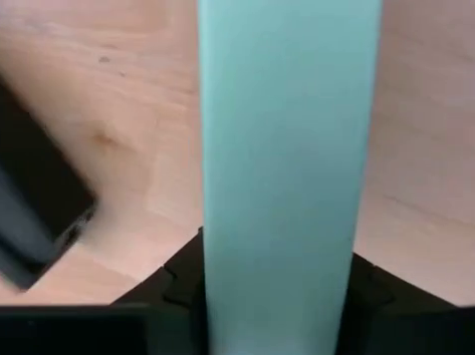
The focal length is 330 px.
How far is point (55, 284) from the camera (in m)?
0.20
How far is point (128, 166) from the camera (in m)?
0.14
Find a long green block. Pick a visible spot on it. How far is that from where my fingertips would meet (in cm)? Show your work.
Where the fingertips would meet: pixel (254, 237), depth ≈ 10.9 cm
Long green block: pixel (287, 50), depth ≈ 5.0 cm
Ahead = object depth − fingertip depth = 5.0 − 10.9 = -5.9 cm
Right of the fingertips ≈ -0.1 cm
Down from the fingertips ≈ -3.9 cm
Straight-line distance = √(ahead² + right² + down²) = √((-5.9)² + (-0.1)² + (-3.9)²) = 7.1 cm
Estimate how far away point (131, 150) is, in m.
0.14
